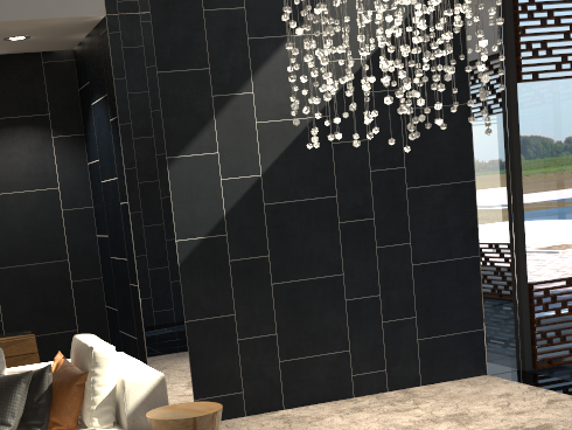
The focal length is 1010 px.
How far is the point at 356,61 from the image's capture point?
24.2ft

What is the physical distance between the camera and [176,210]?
6894 mm

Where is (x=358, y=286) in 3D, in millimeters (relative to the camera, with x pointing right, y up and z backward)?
(527, -529, -7380)

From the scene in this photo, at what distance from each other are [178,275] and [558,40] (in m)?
3.33

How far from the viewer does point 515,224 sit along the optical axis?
782 cm

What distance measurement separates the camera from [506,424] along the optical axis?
6.17 meters

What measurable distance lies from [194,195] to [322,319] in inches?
51.1

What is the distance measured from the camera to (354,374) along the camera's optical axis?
290 inches

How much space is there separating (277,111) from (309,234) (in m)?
0.88

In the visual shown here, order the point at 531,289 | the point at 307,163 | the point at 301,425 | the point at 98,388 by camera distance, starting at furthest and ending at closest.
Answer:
the point at 531,289 > the point at 307,163 > the point at 301,425 > the point at 98,388

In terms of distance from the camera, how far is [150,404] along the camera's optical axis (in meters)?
5.22

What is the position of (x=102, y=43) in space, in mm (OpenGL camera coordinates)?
(-1243, 1133, -6947)

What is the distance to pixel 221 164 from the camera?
7013 millimetres

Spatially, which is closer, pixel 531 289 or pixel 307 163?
pixel 307 163

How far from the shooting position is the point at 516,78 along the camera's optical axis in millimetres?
7787

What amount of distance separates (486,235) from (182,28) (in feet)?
8.94

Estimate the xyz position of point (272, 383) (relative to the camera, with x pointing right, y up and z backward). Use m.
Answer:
(-0.09, -1.20, -7.13)

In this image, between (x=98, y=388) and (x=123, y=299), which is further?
(x=123, y=299)

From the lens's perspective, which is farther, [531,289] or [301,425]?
[531,289]

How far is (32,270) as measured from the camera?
779cm

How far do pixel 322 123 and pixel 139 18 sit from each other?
1.46m

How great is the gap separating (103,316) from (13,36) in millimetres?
2253

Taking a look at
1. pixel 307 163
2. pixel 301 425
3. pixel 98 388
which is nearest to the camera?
pixel 98 388
